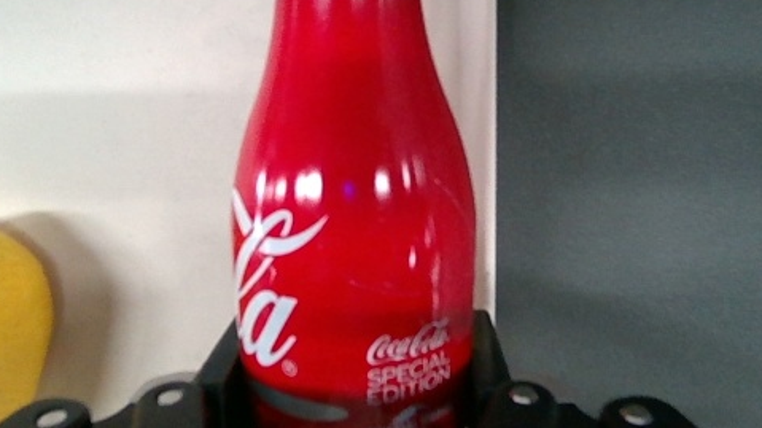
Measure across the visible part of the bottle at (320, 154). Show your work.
Physical span ≈ 4.0 cm
Endpoints: (241, 154), (463, 154)
Span in the image = 463 - 241 = 222 px
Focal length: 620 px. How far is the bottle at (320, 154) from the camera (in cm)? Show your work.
Depth = focal length · physical span / span in the image = 620 · 4.0 / 222 = 11.2 cm
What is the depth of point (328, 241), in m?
0.102
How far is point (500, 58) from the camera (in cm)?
17.7
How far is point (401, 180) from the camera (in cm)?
10.3
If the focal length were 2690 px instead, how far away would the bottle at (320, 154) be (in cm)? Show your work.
Depth = focal length · physical span / span in the image = 2690 · 4.0 / 222 = 48.5 cm
